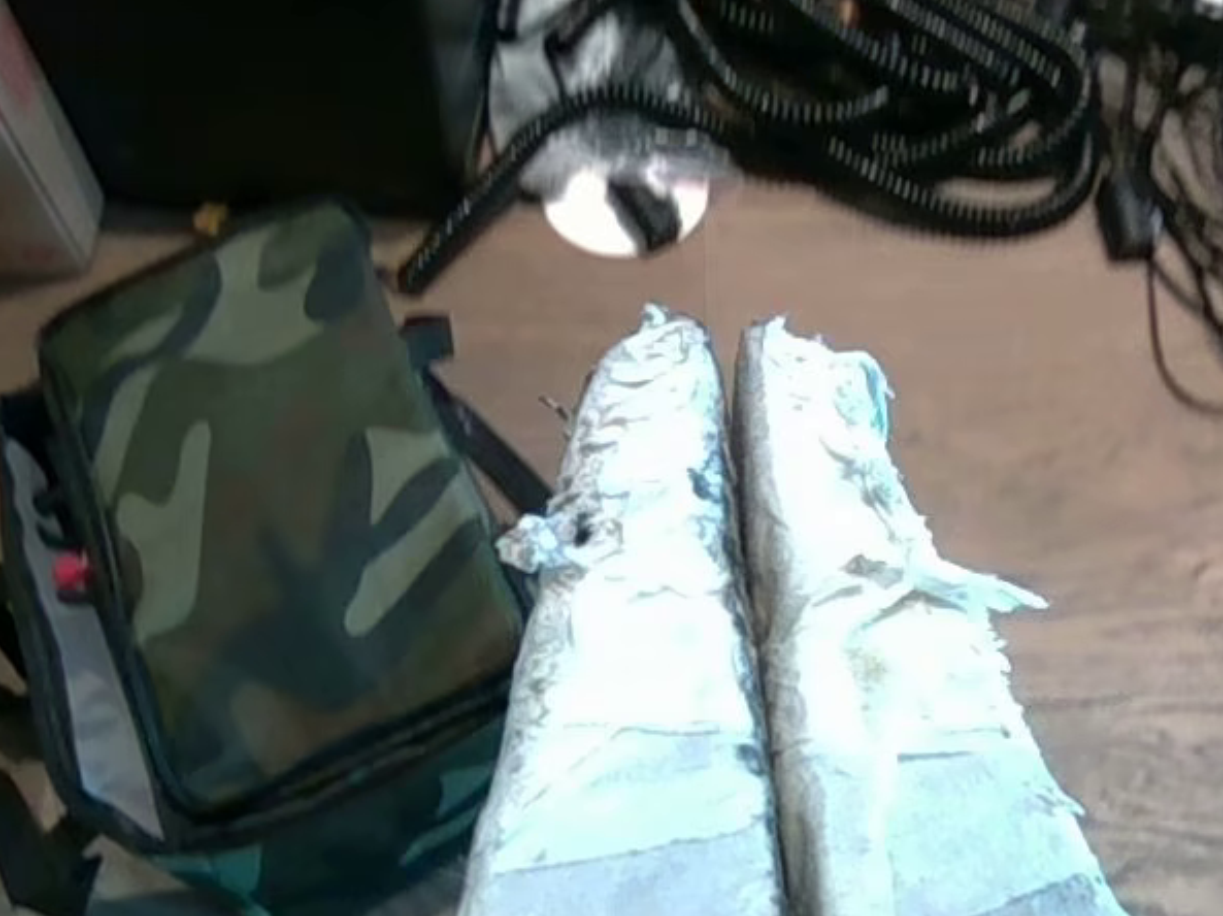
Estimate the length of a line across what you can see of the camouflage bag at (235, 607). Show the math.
Real size ~ 33.2 cm
Edge pixels: (148, 858), (367, 233)
Size in pixels = sqrt((367 - 148)**2 + (858 - 233)**2) = 662 px
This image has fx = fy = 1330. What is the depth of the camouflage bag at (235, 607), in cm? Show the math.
Distance from the camera = focal length * real size / size in pixels = 1330 * 33.2 / 662 = 66.7 cm
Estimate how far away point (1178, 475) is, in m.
0.83
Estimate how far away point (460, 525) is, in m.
0.63
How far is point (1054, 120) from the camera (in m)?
0.93
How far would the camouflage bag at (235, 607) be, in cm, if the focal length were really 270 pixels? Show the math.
Distance from the camera = focal length * real size / size in pixels = 270 * 33.2 / 662 = 13.5 cm
